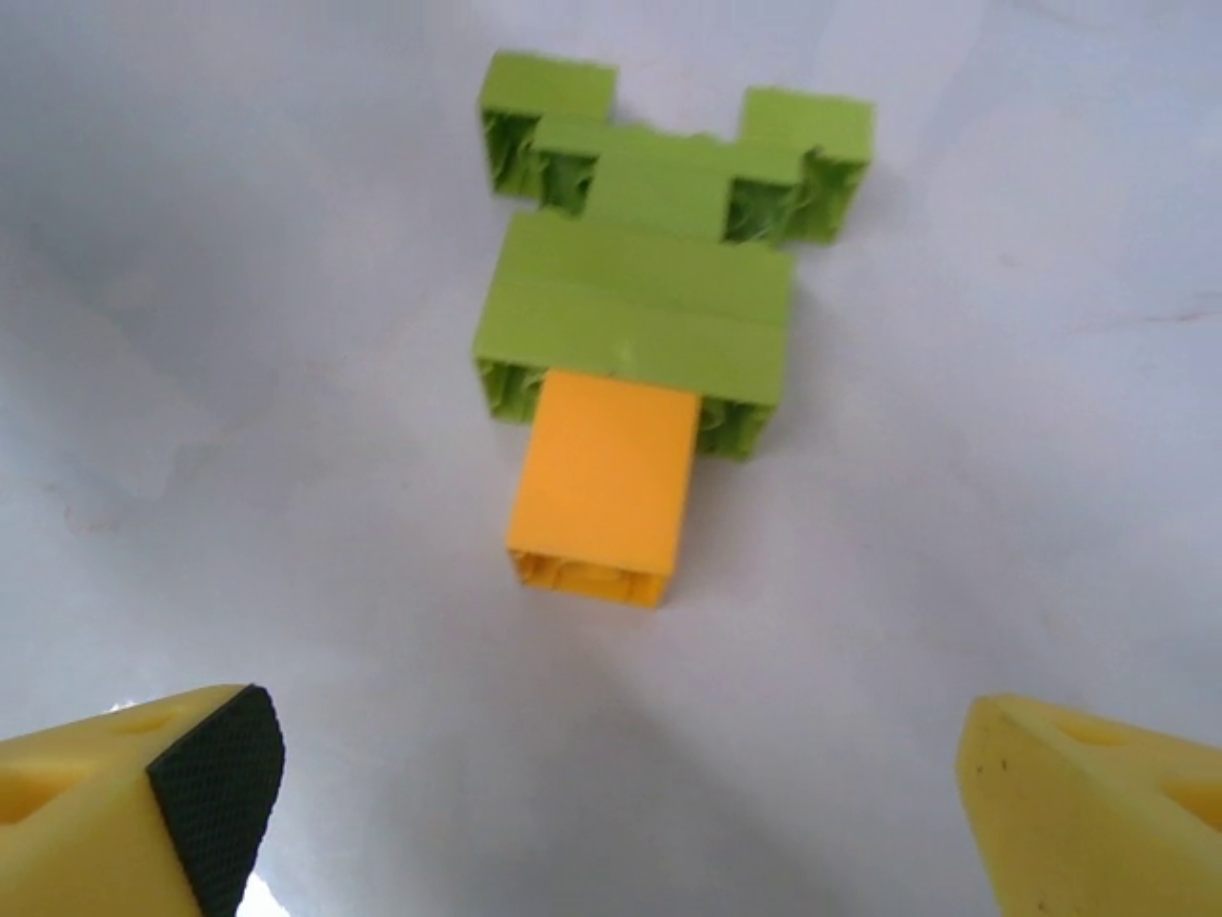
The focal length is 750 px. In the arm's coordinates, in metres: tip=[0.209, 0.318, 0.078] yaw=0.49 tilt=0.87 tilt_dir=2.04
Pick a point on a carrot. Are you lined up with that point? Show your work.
Carrot: at (646, 287)
Spot straight below the gripper: (606, 748)
Offset right in the picture ≈ 0.008 m
Offset up in the picture ≈ 0.091 m
Picture right, in the arm's axes = (cos(yaw), sin(yaw)) = (cos(0.49), sin(0.49)) = (0.882, 0.471)
Picture up, in the arm's axes = (-sin(yaw), cos(yaw)) = (-0.471, 0.882)
Move = offset right × picture right + offset up × picture up = 0.008 × (0.882, 0.471) + 0.091 × (-0.471, 0.882) = (-0.036, 0.084) m
New position = tip + move = (0.209, 0.318) + (-0.036, 0.084) = (0.173, 0.402) m
Length of the move = √((-0.036)² + 0.084²) = 0.091 m
Lined up (within 0.02 m)? 0.091 ≥ 0.02, so no
